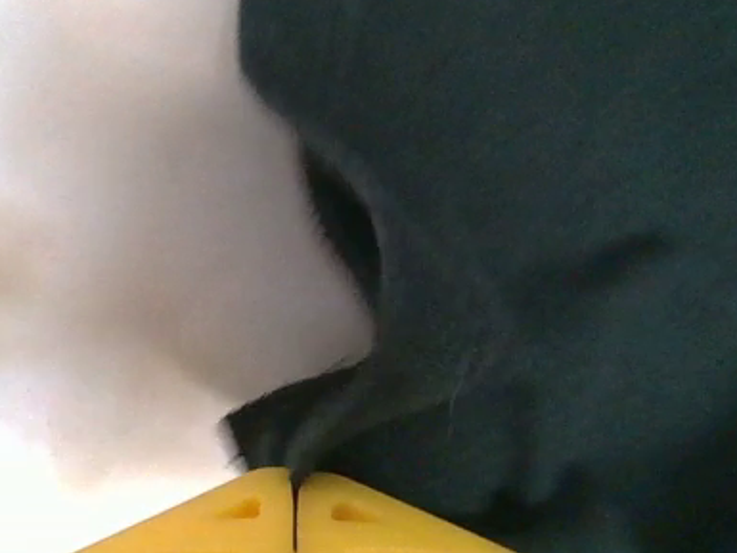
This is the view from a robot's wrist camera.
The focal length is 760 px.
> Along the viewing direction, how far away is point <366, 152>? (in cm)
13.0 cm
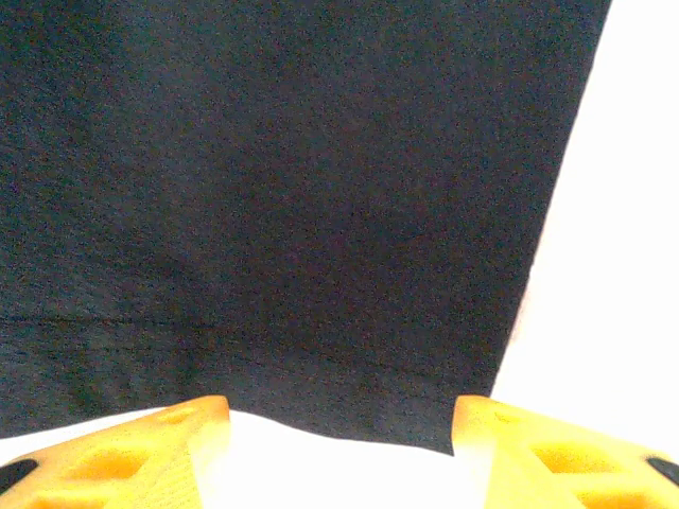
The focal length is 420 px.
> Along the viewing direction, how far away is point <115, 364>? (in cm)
11.8 cm
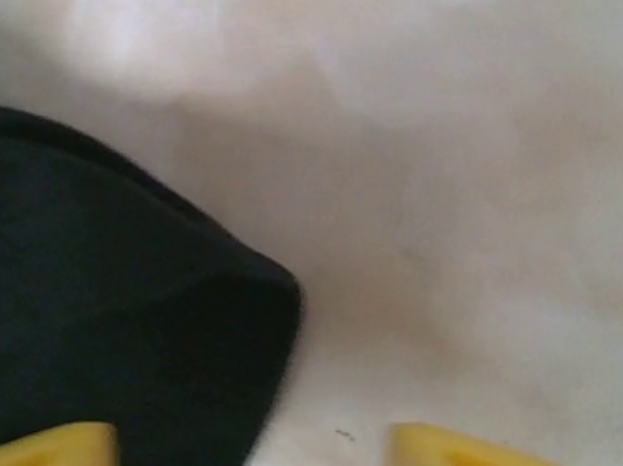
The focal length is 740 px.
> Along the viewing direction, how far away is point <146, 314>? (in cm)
12.6 cm
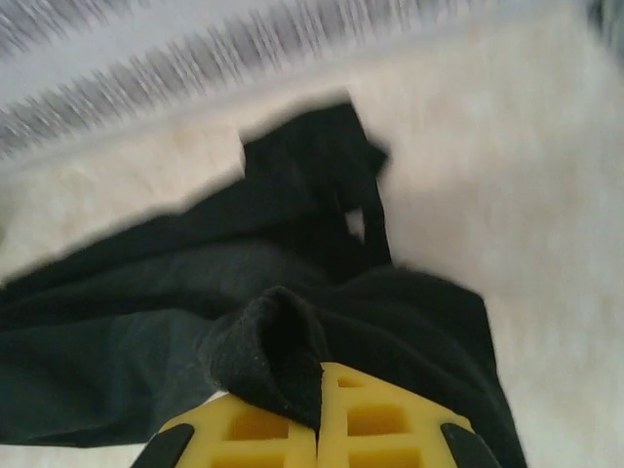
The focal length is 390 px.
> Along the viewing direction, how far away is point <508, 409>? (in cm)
28.4 cm
